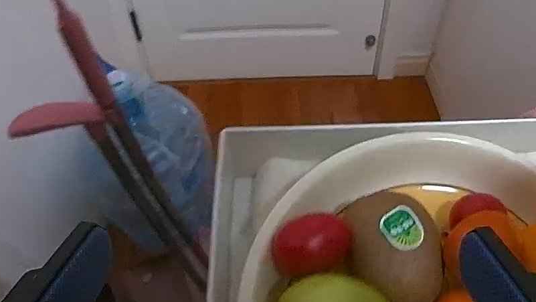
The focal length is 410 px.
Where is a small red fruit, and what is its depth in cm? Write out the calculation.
Location: (310, 243)
Edge pixels: (270, 253), (351, 235)
Size in pixels = sqrt((351 - 270)^2 + (253 - 235)^2) = 83 px
Actual size ≈ 3.7 cm
Distance = focal length * actual size / size in pixels = 410 * 3.7 / 83 = 18.3 cm
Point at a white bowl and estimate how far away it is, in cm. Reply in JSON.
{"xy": [424, 148], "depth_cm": 22.1}
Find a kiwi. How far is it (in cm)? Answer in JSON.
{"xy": [397, 256], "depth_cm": 16.7}
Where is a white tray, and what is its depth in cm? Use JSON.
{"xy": [223, 301], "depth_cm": 16.2}
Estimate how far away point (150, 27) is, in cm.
117.2
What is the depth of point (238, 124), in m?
1.24
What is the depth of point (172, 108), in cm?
75.4
